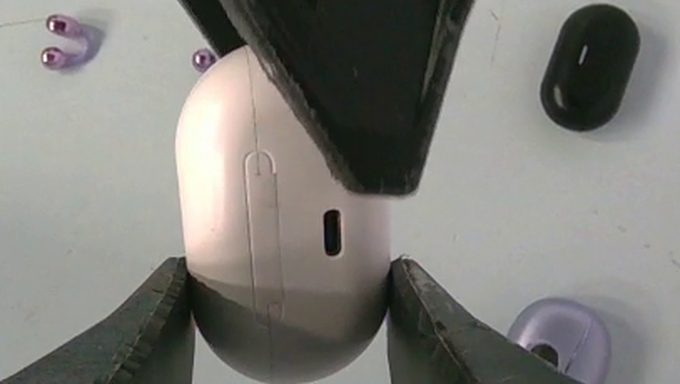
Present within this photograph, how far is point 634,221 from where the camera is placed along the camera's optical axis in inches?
14.70

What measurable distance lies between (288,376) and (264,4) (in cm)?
7.3

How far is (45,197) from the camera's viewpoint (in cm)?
37.8

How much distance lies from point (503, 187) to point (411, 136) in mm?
274

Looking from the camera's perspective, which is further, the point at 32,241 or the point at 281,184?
the point at 32,241

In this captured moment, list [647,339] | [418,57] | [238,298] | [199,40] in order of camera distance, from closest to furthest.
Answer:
[418,57]
[238,298]
[647,339]
[199,40]

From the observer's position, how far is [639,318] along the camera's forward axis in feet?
1.202

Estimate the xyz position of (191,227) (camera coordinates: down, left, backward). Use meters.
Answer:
(0.007, 0.027, -0.130)

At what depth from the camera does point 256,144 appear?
0.402ft

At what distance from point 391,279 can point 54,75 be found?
1.015ft

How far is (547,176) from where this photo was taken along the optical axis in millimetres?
377

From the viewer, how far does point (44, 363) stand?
3.46 inches

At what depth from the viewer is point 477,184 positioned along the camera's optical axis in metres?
0.376

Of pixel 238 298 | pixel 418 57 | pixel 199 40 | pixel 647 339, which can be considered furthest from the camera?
pixel 199 40

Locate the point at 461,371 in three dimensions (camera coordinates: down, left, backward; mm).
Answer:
(22, -15, -89)

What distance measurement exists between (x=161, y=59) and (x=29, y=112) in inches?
3.10

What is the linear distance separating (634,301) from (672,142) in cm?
8.4

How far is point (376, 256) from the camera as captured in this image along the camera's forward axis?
0.135 m

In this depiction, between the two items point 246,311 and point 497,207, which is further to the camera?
point 497,207

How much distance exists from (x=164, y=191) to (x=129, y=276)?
0.048 m

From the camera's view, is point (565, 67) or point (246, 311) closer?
point (246, 311)

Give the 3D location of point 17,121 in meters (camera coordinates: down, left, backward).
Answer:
(-0.039, 0.178, -0.385)

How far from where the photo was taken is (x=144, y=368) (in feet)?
0.301
